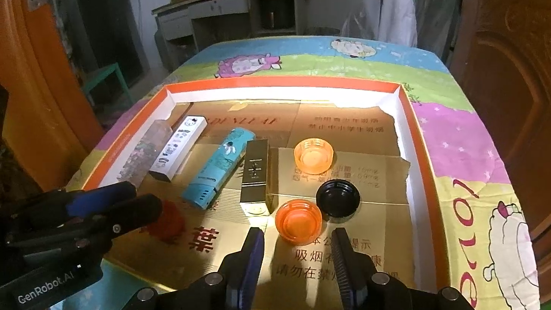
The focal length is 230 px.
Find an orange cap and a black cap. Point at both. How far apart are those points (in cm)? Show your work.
Orange cap: pixel (298, 220), depth ≈ 15.5 cm
Black cap: pixel (338, 198), depth ≈ 15.7 cm
Difference across the image ≈ 3.1 cm
Depth difference = 15.7 - 15.5 = 0.2 cm
Distance = √(difference across the image² + depth difference²) = √(3.1² + 0.2²) = 3.1 cm
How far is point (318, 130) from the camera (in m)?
0.22
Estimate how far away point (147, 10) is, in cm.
170.7
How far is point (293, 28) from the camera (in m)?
1.45
